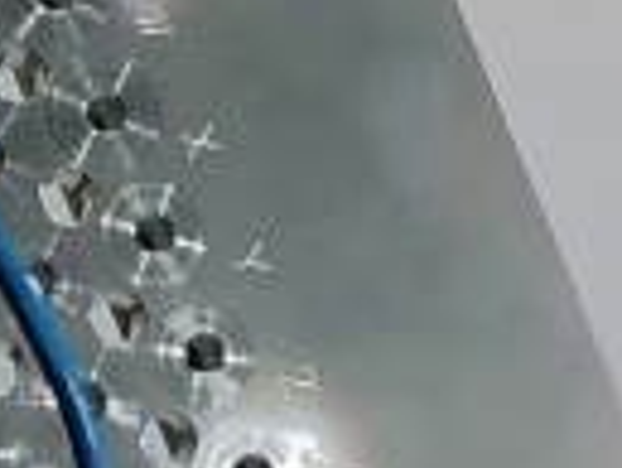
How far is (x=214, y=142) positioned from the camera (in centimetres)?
22.7

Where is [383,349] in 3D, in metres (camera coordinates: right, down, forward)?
(0.011, 0.018, 0.230)

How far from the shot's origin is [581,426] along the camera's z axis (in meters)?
0.238

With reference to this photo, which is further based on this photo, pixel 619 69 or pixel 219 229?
pixel 619 69

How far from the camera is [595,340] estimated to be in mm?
242

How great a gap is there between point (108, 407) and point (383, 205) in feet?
0.181

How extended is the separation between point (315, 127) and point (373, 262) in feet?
0.076

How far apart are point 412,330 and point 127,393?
0.047 meters

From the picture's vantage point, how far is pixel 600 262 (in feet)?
0.858

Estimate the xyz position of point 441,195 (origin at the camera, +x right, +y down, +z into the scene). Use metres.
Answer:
(0.020, -0.006, 0.238)

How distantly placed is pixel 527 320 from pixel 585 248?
0.028 m

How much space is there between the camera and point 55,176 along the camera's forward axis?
218 mm

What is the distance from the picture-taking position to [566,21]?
0.269 metres

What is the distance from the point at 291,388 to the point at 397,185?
37 mm

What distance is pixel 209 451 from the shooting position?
21.8 cm

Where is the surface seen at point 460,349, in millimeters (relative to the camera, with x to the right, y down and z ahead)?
(23, 18, 234)

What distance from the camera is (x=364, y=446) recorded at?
226 mm

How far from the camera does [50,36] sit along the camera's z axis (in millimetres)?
222

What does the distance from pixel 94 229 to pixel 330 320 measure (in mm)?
40
